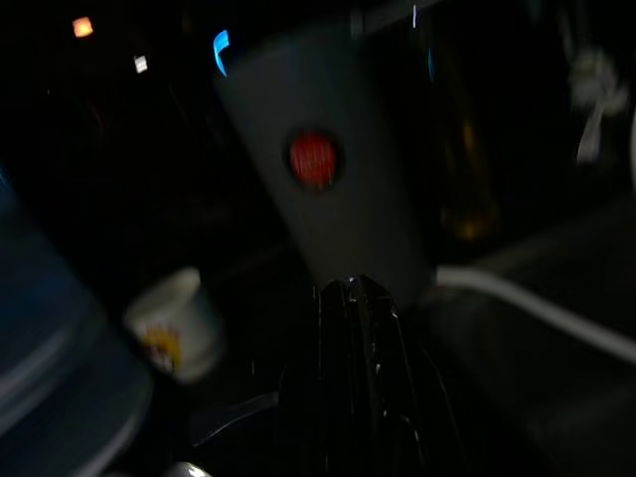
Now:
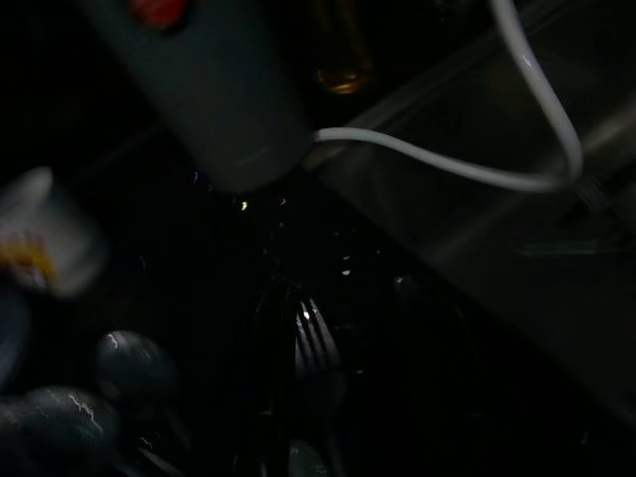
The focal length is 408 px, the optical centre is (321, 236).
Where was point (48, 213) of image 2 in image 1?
[189, 310]
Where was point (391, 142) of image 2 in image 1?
[509, 293]
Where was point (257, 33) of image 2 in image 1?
[389, 186]
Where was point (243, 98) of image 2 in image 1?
[367, 239]
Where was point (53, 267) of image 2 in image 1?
[180, 356]
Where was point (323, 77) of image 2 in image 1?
[447, 217]
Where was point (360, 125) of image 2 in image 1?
[480, 268]
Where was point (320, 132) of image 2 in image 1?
[438, 271]
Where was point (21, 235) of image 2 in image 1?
[165, 325]
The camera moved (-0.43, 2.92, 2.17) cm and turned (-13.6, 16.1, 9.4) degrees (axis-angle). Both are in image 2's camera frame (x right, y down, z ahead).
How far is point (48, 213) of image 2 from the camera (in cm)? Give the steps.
Same point in image 1: (189, 310)
Lens distortion: small
Corrected for the turn = (189, 310) rotated by (13.6, -16.1, -9.4) degrees = (59, 249)
Parallax in y = 249 - 213 = 36 px
Pixels from centre = 249 - 236 = 13 px
Depth = (focal length * move down - pixels from centre * move ahead) / parallax = (408 * 2.92 - 13 * 2.17) / 36 = (1191.36 - 28.21) / 36 = 1163.15 / 36 = 32.3 cm
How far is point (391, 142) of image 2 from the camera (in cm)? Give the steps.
Same point in image 1: (509, 293)
Lens distortion: small
Corrected for the turn = (509, 293) rotated by (13.6, -16.1, -9.4) degrees = (382, 175)
Parallax in y = 175 - 142 = 33 px
Pixels from centre = 175 - 236 = -61 px
Depth = (focal length * move down - pixels from centre * move ahead) / parallax = (408 * 2.92 - (-61) * 2.17) / 33 = (1191.36 - (-132.37)) / 33 = 1323.73 / 33 = 40.1 cm
